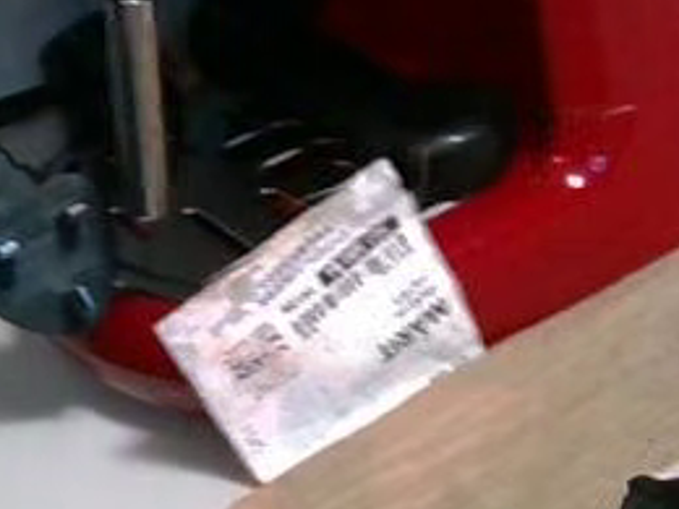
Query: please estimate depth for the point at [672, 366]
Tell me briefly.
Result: Close to 28.6 centimeters.
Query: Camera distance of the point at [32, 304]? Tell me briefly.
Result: The camera is 28.4 centimeters from the point at [32, 304].
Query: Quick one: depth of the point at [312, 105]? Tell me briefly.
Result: Depth: 36.4 centimeters.
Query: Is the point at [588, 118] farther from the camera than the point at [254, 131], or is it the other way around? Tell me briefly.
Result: the point at [254, 131]
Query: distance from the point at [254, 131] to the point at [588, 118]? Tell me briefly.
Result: 12.8 centimeters
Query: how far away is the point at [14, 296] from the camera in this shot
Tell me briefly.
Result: I'd say 28.1 centimeters.
